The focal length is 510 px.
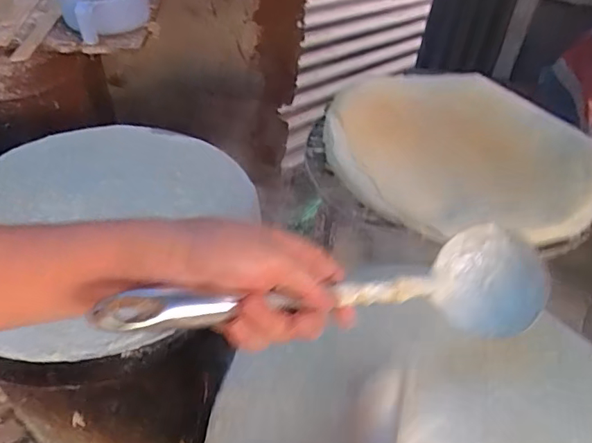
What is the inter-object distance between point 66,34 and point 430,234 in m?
0.723

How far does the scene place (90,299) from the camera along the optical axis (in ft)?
0.953

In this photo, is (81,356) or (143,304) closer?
(143,304)

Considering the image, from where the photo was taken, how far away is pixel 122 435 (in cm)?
61.7

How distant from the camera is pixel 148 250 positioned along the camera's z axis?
0.929 feet

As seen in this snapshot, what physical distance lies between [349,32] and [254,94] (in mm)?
692

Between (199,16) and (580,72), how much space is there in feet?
2.734

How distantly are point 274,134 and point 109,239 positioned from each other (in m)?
1.163

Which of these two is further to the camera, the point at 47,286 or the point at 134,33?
the point at 134,33

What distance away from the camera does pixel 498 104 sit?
710mm

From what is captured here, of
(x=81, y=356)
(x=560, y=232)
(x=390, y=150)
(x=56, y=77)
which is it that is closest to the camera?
(x=81, y=356)

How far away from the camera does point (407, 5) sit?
2.030 meters

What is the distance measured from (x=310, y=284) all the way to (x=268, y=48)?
1.028 m

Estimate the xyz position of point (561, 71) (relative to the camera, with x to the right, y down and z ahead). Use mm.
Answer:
(536, -303, 1035)

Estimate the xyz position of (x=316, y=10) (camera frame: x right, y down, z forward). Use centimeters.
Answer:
(7.1, -73.2, 177.1)

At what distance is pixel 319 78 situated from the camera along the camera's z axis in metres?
1.858

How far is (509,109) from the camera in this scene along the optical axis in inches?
27.79

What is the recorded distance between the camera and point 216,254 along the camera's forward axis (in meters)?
0.284

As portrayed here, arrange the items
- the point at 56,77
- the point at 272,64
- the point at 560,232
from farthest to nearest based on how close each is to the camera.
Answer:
the point at 272,64, the point at 56,77, the point at 560,232

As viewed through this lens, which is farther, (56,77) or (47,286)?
(56,77)

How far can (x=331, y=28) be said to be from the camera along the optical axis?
6.011 feet

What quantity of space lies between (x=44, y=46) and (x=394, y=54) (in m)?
1.489

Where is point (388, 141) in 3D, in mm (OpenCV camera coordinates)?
(122, -105, 673)
